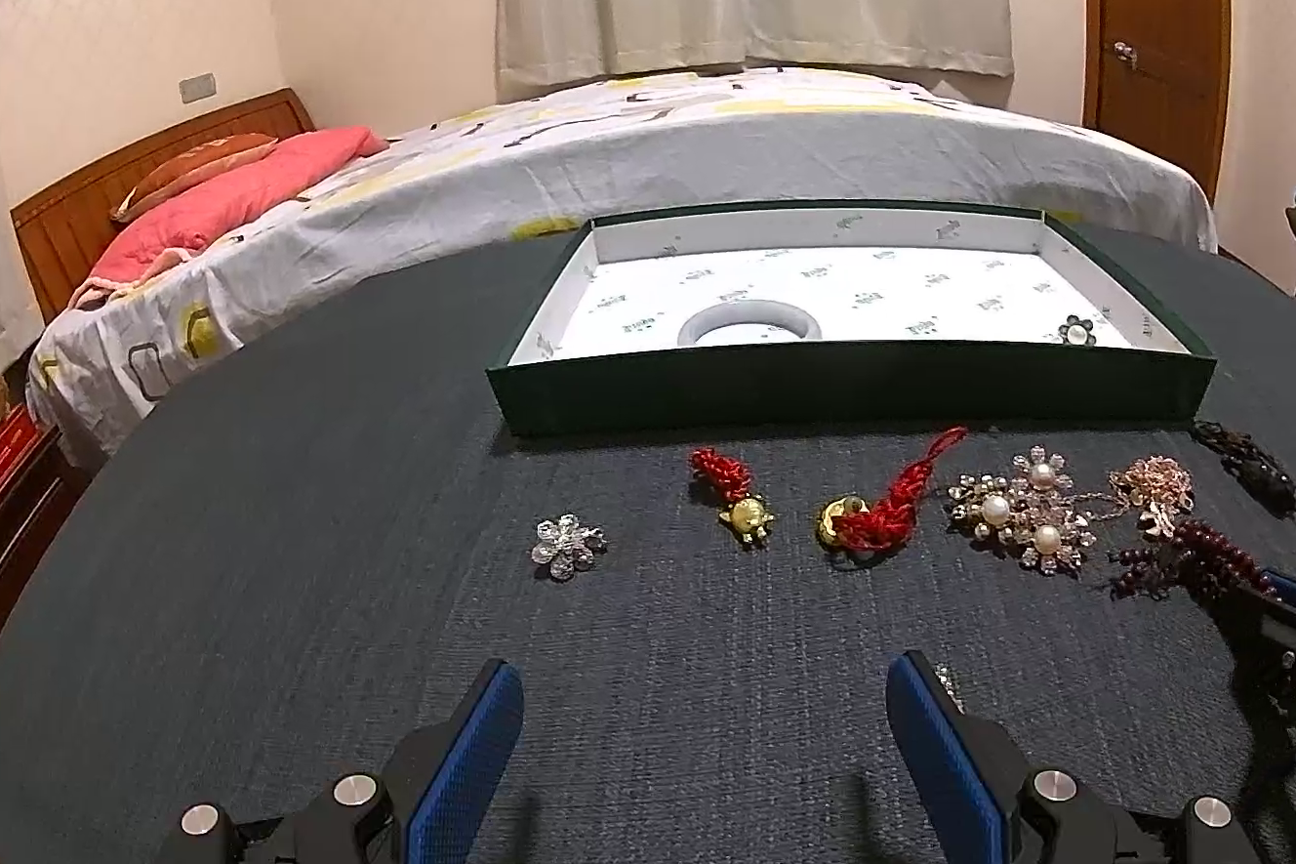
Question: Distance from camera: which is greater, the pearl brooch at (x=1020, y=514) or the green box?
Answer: the green box

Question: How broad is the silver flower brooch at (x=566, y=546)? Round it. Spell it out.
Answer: one inch

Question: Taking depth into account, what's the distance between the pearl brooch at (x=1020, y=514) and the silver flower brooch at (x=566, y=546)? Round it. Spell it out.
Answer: six inches

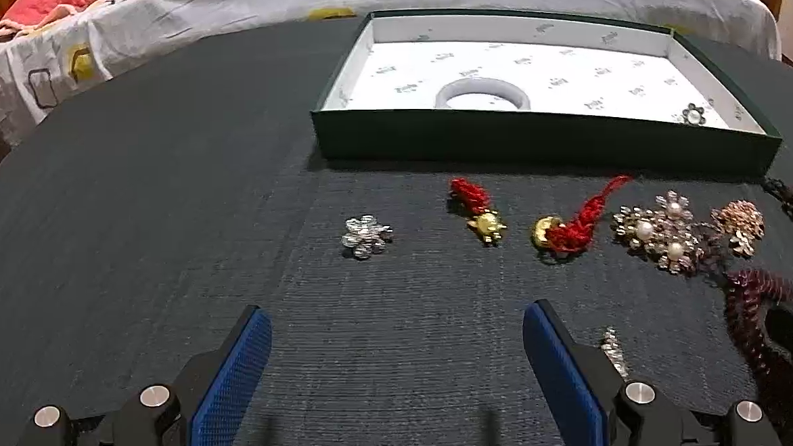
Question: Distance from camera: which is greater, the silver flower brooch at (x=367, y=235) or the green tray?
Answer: the green tray

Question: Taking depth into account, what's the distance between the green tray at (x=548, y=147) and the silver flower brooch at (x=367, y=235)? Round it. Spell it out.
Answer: five inches

